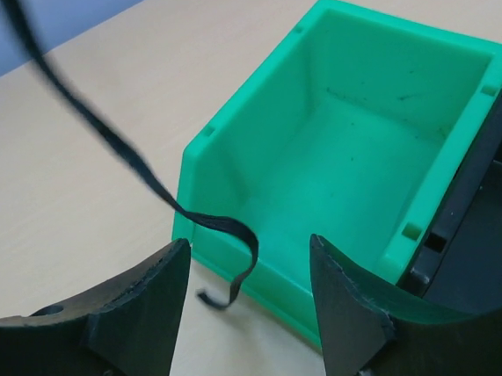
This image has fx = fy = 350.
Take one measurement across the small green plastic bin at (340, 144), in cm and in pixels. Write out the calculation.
Actual size ~ 18.1 cm
Opposite edges: (250, 294), (396, 17)
Size in pixels = sqrt((396 - 250)**2 + (294 - 17)**2) = 313 px
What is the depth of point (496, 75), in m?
0.173
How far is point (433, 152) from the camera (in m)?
0.242
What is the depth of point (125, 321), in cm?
7.9
